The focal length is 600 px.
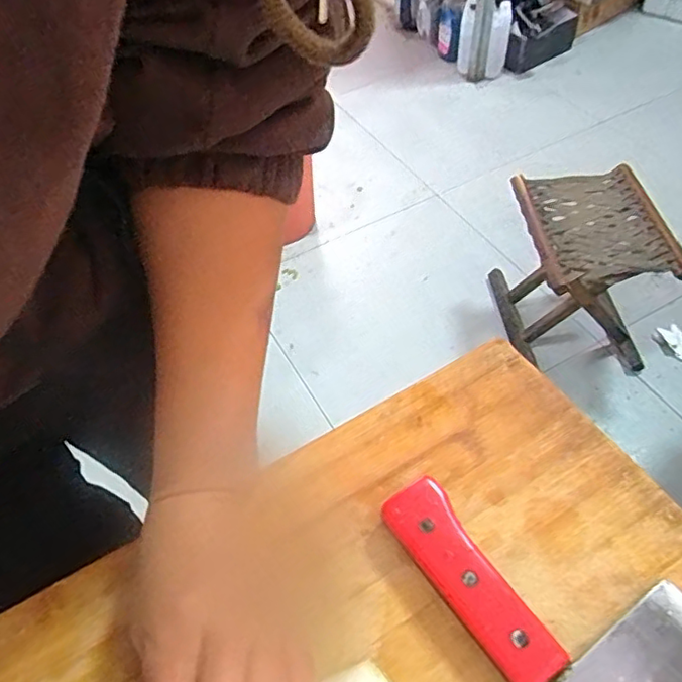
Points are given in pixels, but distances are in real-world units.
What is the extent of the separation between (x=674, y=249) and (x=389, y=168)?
83.9 centimetres

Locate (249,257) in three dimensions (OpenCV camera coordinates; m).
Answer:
(-0.041, -0.038, 0.271)

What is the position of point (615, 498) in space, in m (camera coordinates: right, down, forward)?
(0.137, 0.078, 0.303)

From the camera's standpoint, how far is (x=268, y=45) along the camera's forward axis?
213 mm

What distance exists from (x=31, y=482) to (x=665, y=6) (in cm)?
225.7

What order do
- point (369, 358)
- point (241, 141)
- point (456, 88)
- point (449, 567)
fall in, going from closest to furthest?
point (241, 141) → point (449, 567) → point (369, 358) → point (456, 88)

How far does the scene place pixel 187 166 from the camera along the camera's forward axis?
254 mm

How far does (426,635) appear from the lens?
272mm

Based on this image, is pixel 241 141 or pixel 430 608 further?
pixel 430 608

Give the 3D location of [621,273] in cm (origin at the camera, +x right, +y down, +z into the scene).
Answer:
(47.0, -11.3, 101.4)

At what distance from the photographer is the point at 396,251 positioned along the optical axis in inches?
59.38

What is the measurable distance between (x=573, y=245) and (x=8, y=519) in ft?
3.103

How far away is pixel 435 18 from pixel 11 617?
6.691 ft

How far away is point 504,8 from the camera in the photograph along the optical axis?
1763 mm

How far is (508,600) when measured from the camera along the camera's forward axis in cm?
26.4

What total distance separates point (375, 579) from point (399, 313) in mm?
1125

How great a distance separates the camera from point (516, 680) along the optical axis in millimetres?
248

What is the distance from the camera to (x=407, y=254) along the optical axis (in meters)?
1.486

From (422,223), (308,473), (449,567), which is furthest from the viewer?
(422,223)

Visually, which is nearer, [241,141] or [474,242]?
[241,141]

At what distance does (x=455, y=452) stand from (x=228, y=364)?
13.3 centimetres

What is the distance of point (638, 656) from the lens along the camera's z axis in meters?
0.258

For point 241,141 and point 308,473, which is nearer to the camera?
point 241,141
